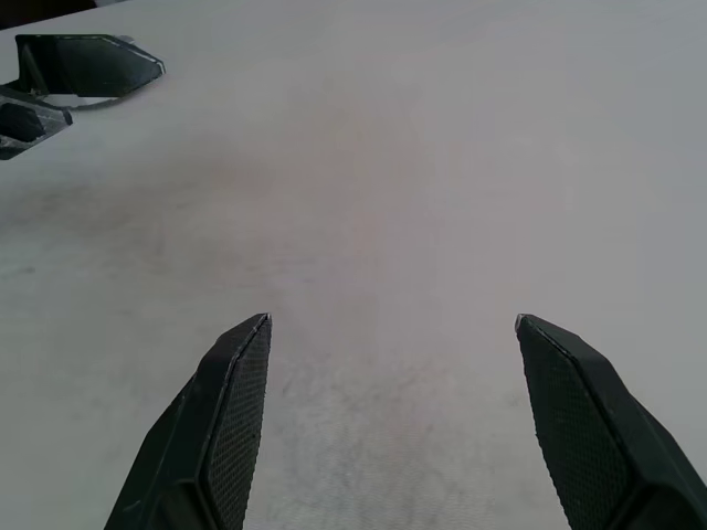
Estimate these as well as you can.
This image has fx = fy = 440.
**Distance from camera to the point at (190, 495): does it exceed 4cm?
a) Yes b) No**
a

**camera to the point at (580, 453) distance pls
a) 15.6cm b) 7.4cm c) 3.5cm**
b

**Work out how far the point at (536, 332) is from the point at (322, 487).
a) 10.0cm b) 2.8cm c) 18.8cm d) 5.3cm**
a

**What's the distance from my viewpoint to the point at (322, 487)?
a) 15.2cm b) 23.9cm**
a

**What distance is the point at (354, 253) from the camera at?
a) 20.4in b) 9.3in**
b

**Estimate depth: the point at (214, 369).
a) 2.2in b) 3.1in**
b

